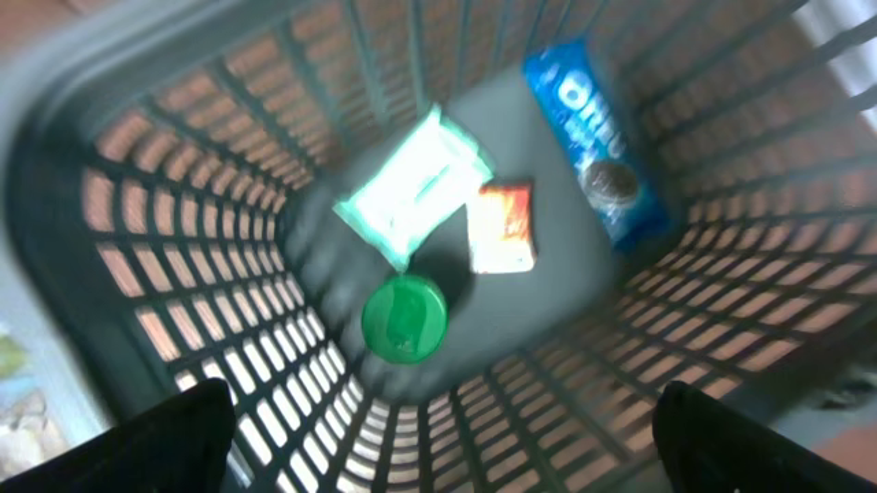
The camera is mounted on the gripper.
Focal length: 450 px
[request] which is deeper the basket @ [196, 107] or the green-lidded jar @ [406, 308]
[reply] the green-lidded jar
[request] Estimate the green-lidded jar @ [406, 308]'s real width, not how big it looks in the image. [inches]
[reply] 2.5 inches
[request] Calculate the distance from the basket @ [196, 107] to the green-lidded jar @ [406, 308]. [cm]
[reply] 18.7 centimeters
